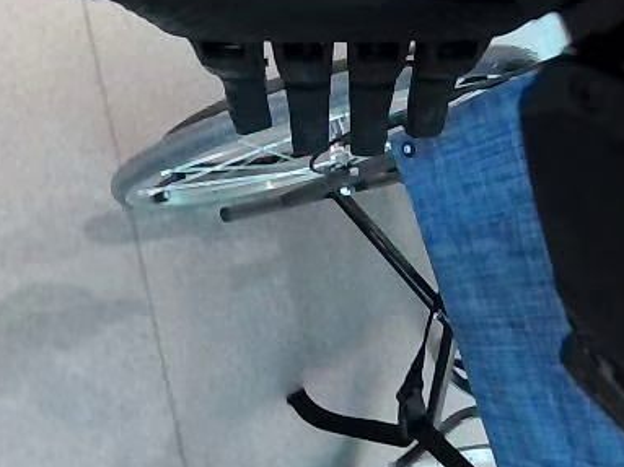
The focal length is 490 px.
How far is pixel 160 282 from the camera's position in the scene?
0.675 m

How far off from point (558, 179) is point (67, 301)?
2.110 ft

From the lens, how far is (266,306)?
0.762m

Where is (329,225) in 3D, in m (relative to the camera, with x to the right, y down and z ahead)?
(0.031, -0.015, 0.836)

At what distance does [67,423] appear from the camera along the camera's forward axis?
613mm

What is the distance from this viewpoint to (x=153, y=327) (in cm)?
67.0

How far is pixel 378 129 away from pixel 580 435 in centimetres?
40.8

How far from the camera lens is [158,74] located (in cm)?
67.8

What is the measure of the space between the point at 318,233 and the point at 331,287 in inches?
3.67

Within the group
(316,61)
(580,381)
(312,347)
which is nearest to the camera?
(580,381)

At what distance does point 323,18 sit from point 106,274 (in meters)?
0.624

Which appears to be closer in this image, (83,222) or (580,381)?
(580,381)

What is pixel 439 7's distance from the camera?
71mm

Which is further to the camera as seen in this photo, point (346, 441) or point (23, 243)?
point (346, 441)

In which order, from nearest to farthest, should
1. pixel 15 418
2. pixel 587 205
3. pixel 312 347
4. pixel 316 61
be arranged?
pixel 587 205 < pixel 316 61 < pixel 15 418 < pixel 312 347

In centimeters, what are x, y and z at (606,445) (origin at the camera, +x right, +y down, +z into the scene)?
(25.3, 18.1, 41.7)

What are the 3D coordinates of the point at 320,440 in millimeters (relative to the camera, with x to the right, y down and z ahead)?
(15, 328, 811)

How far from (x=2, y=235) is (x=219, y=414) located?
0.355 m

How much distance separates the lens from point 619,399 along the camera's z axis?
0.262 feet

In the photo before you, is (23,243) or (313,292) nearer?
(23,243)

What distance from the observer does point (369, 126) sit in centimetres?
15.9

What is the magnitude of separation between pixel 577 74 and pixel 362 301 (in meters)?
0.835

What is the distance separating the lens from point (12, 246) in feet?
1.921
